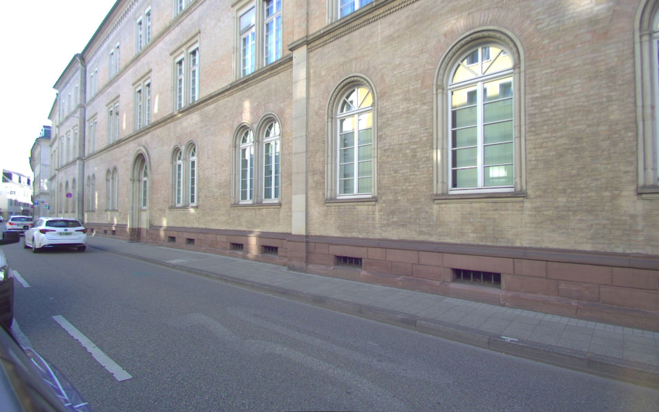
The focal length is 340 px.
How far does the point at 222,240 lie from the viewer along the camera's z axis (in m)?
12.2

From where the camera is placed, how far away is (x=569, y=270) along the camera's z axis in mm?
4916

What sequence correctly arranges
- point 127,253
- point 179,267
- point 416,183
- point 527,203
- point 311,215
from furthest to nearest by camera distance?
point 127,253 → point 179,267 → point 311,215 → point 416,183 → point 527,203

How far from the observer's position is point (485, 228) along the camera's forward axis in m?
5.84

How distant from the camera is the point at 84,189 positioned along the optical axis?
2729 cm

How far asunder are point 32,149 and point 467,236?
243 ft

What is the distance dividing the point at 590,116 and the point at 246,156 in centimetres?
936

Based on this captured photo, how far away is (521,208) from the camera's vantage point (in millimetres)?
5452

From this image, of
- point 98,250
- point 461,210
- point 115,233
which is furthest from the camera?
point 115,233

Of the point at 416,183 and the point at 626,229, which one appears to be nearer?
the point at 626,229

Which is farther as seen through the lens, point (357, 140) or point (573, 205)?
point (357, 140)

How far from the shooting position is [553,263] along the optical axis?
5.05 meters

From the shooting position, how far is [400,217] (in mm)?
6991

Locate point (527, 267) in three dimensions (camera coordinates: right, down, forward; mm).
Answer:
(3134, 939, 5291)

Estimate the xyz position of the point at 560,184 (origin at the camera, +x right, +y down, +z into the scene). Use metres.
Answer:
(3.52, -0.30, 5.11)

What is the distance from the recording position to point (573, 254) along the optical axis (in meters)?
4.97

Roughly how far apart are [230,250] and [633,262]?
10.4 meters

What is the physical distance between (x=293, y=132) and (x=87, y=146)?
1003 inches

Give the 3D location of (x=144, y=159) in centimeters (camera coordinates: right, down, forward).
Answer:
(-938, -230, 1788)

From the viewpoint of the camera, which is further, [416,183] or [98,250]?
[98,250]

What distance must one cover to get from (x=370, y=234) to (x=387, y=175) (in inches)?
51.1

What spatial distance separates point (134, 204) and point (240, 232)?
37.0 ft

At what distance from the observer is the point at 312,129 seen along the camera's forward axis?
882 cm
